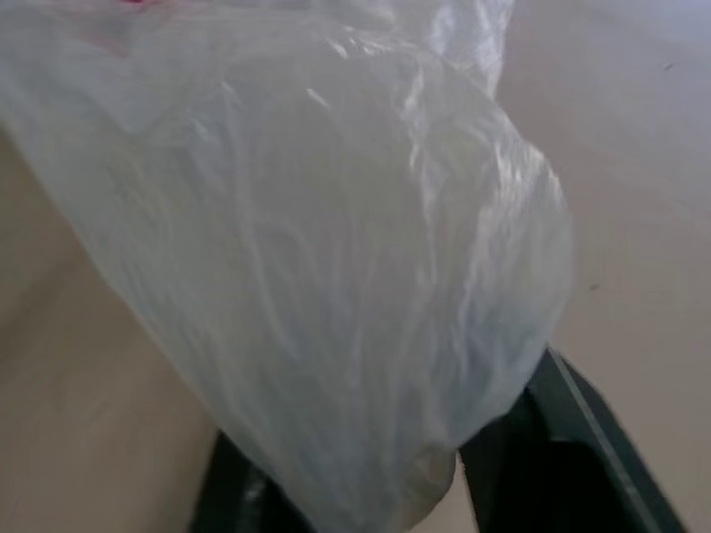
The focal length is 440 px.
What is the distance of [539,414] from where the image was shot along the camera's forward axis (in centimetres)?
6.4

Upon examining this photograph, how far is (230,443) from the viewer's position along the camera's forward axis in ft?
0.220

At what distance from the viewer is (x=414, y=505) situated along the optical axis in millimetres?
66
